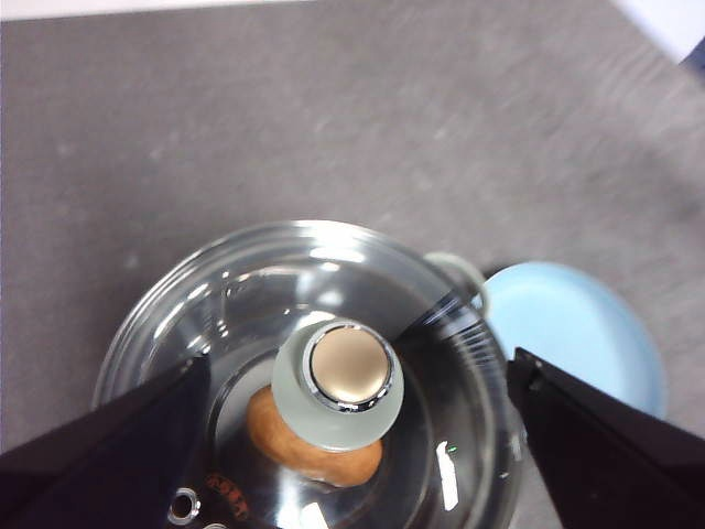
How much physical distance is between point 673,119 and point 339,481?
2.438ft

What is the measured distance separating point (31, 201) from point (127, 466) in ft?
1.51

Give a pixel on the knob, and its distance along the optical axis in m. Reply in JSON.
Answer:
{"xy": [350, 369], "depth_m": 0.247}

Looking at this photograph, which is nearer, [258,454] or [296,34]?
[258,454]

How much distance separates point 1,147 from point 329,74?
36.4cm

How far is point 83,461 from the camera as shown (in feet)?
0.26

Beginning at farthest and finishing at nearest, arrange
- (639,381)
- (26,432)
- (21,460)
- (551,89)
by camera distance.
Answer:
1. (551,89)
2. (639,381)
3. (26,432)
4. (21,460)

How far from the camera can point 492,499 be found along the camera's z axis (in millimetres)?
291

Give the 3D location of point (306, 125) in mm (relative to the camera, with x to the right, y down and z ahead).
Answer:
(-63, -162, 580)

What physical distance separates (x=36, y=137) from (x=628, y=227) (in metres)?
0.67

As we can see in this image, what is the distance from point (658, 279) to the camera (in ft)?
1.93

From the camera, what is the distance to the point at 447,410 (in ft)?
1.10

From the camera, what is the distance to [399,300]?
1.151ft

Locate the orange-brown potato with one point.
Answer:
(314, 450)

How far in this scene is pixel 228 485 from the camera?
12.50 inches

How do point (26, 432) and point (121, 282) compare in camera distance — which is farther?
point (121, 282)

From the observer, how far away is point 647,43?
0.86 metres

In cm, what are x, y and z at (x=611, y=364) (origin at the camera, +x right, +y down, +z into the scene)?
(25.3, 10.0, 50.8)

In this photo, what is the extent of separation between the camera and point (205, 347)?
31.4cm
